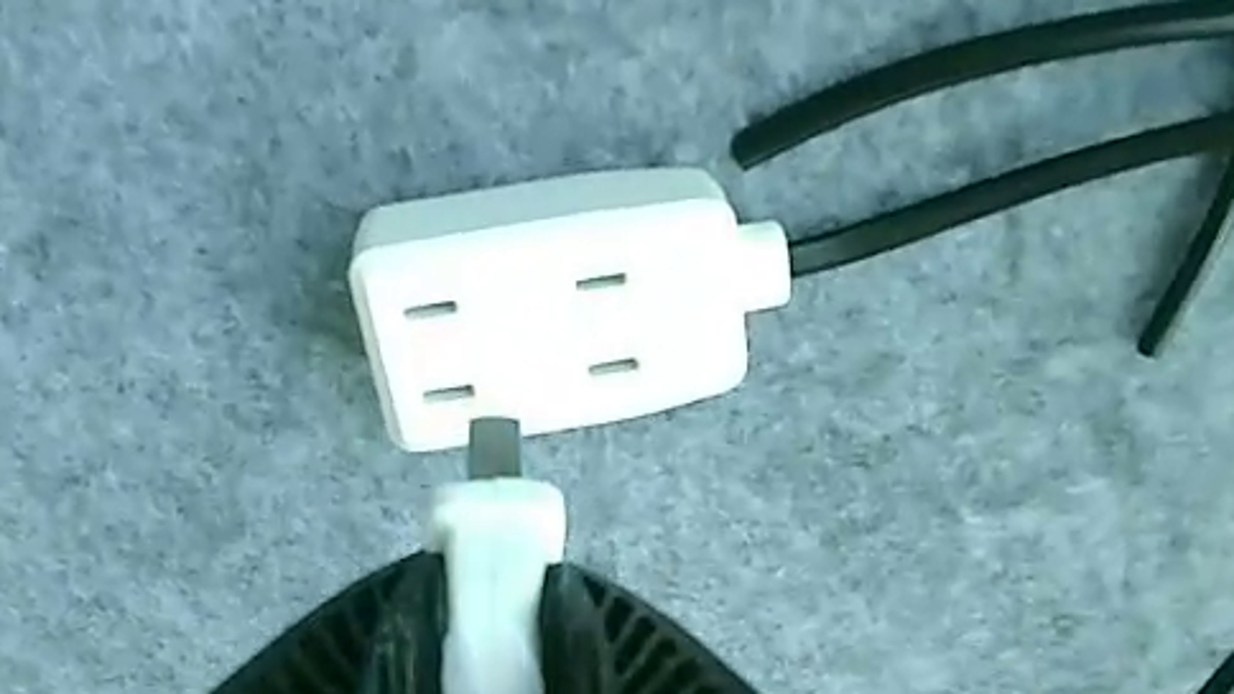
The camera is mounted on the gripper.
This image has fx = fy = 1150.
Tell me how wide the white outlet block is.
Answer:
3.4 centimeters
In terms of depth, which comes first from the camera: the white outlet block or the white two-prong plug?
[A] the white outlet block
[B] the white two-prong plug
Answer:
[B]
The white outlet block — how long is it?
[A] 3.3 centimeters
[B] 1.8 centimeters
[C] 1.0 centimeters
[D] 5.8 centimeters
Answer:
[D]
